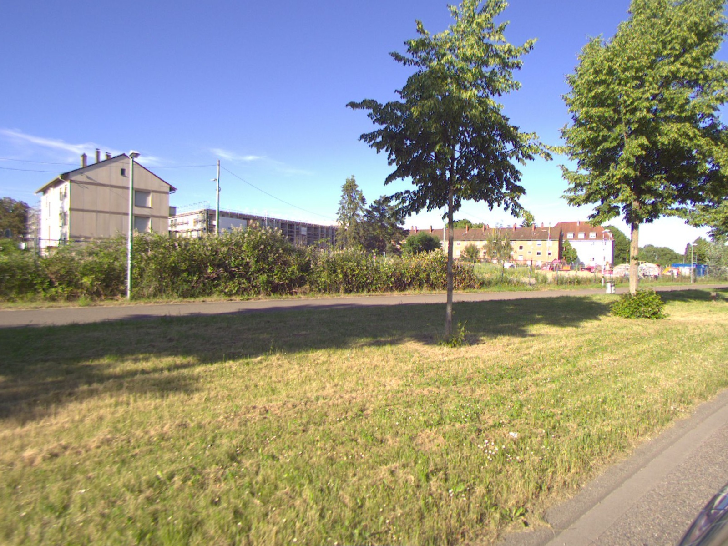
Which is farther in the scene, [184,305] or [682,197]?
[682,197]

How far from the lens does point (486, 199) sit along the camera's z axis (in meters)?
9.38

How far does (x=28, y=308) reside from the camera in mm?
12023

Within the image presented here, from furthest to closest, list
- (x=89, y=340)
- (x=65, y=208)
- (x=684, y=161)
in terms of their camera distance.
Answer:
(x=65, y=208)
(x=684, y=161)
(x=89, y=340)

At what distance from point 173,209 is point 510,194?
51626mm

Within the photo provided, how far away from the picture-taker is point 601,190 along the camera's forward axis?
53.6ft

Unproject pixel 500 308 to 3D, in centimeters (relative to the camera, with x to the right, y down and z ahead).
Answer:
(475, 118, 1565)

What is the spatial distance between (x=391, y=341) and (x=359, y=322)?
6.58 feet

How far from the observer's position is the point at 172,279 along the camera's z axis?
15483mm

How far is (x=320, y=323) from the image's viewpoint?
1064cm

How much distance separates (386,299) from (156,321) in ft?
31.6

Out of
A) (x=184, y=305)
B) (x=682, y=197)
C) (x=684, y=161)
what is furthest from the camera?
(x=682, y=197)

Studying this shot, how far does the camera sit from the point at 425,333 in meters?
9.86

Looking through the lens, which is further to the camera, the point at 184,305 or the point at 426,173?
the point at 184,305

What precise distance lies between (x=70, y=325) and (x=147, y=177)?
157ft

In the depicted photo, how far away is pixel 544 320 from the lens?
13.1 meters

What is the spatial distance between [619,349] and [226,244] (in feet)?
43.8

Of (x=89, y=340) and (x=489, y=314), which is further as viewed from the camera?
(x=489, y=314)

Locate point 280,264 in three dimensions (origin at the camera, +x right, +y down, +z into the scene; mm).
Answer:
(-3270, -320, 17796)

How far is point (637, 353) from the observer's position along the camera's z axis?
7752 millimetres

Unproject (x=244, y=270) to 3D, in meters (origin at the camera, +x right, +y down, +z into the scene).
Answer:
(-4.49, -0.07, 17.02)

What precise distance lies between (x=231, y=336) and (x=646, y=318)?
12.5 m

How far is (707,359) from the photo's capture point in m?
7.05
